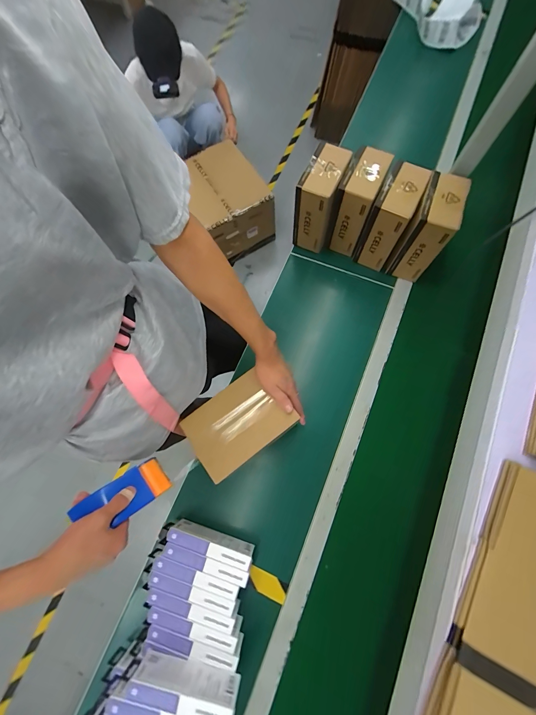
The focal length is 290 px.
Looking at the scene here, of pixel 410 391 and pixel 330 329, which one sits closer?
pixel 410 391

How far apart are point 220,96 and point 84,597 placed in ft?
8.72

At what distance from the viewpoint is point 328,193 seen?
2.166ft

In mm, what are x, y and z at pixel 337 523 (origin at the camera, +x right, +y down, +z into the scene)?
(158, 375, 663)

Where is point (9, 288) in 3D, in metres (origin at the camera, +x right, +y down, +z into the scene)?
(-0.203, -0.054, 0.231)

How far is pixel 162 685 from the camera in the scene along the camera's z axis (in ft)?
1.57

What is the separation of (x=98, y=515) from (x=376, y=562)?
531mm

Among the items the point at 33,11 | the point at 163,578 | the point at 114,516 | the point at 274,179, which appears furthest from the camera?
the point at 274,179

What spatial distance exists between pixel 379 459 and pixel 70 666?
1.64 m

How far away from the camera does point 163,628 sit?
0.55 metres

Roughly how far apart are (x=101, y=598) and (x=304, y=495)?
114.3 centimetres

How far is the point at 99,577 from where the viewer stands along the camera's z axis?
134.8 centimetres

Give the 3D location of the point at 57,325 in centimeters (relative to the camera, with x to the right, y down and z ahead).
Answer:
(-22.2, -3.4, 30.9)

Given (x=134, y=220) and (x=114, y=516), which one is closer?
(x=134, y=220)

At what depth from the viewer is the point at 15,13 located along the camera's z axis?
17.2 centimetres

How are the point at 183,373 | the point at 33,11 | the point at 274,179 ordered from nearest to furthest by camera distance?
the point at 33,11
the point at 183,373
the point at 274,179

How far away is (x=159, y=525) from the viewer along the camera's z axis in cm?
145.8

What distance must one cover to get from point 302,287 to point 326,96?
80.61 inches

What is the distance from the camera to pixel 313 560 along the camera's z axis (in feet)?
2.09

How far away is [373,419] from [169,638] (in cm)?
58.6

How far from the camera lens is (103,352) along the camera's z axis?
1.148ft

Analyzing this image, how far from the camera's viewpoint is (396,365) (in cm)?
65.7

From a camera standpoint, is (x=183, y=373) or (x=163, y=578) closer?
(x=183, y=373)
